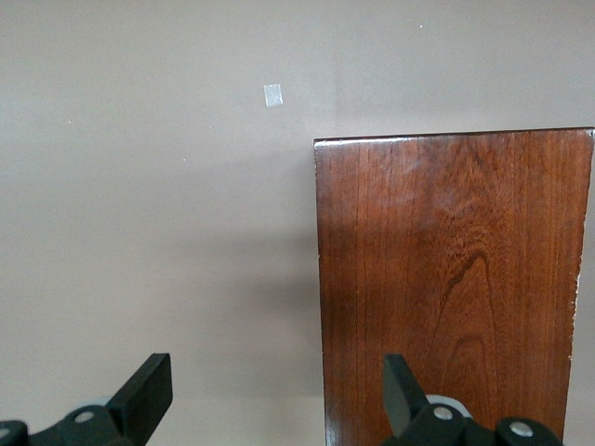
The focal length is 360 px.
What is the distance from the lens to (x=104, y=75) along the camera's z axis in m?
0.53

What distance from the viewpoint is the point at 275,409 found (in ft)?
2.02

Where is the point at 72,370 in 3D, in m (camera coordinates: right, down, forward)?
(-0.395, 0.248, 0.618)

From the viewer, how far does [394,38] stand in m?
0.51

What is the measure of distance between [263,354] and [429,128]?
1.452ft

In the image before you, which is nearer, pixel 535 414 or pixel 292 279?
pixel 535 414

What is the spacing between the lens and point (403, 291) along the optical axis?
35.8 centimetres

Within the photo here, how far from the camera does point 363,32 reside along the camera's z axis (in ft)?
1.67

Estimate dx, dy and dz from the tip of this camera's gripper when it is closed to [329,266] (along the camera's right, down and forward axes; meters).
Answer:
(0.039, -0.024, 0.192)

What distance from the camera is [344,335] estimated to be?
36.9 cm

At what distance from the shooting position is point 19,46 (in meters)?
0.53

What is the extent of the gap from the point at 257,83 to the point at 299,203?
0.618 feet

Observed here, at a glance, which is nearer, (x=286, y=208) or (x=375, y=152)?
(x=375, y=152)

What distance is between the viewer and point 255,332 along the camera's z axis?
0.59 metres

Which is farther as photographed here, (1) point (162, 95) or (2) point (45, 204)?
(2) point (45, 204)

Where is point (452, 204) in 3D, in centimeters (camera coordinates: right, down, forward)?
(14.4, -2.1, 34.1)

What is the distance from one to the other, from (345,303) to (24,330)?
57.9 centimetres

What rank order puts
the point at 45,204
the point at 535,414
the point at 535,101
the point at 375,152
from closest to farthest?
the point at 375,152
the point at 535,414
the point at 535,101
the point at 45,204

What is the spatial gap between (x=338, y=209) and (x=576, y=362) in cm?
53.6

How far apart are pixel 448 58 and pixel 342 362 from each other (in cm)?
44.0

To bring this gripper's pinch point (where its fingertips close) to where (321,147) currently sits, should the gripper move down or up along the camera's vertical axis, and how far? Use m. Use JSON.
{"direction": "up", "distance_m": 0.137}

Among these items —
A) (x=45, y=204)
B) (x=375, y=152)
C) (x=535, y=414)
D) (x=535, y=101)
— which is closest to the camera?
(x=375, y=152)

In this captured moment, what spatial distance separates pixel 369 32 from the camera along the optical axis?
0.51 m

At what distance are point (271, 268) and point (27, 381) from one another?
47.9 centimetres

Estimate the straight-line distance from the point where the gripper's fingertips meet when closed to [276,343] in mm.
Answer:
451

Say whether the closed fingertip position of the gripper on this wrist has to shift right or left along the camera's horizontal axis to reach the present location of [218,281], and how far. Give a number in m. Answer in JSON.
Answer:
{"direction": "left", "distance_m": 0.121}

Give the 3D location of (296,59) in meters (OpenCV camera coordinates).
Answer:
(-0.006, -0.243, 0.518)
